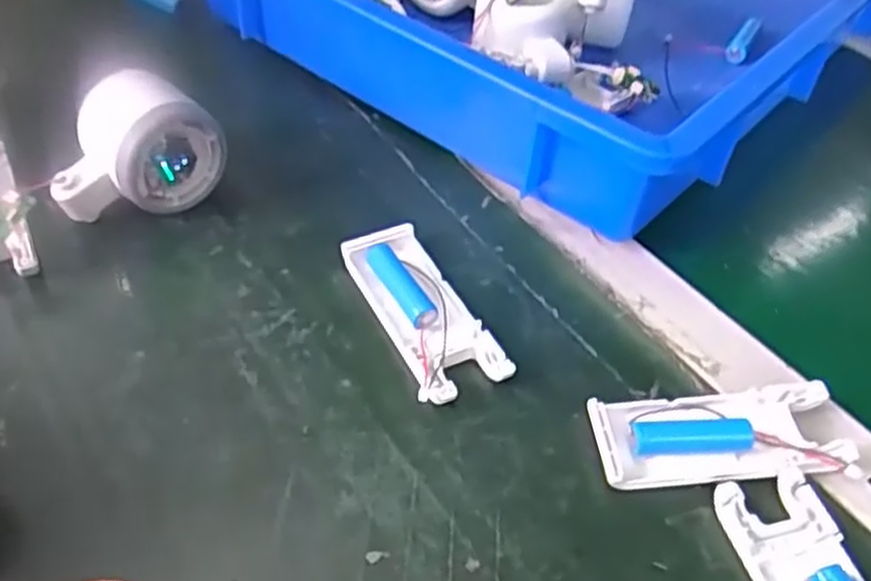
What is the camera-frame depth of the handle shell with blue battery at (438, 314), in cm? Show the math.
Edge pixels: (364, 235), (454, 400)
Physical size parallel to the image plane: about 8.9 cm
Size in the image = sqrt((454 - 364)^2 + (400 - 235)^2) = 188 px
Focal length: about 780 px
Distance = focal length * physical size / size in the image = 780 * 8.9 / 188 = 36.9 cm
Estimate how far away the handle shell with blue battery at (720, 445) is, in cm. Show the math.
Edge pixels: (599, 459), (854, 444)
Physical size parallel to the image plane: about 10.8 cm
Size in the image = sqrt((854 - 599)^2 + (459 - 444)^2) = 255 px
Distance = focal length * physical size / size in the image = 780 * 10.8 / 255 = 33.0 cm
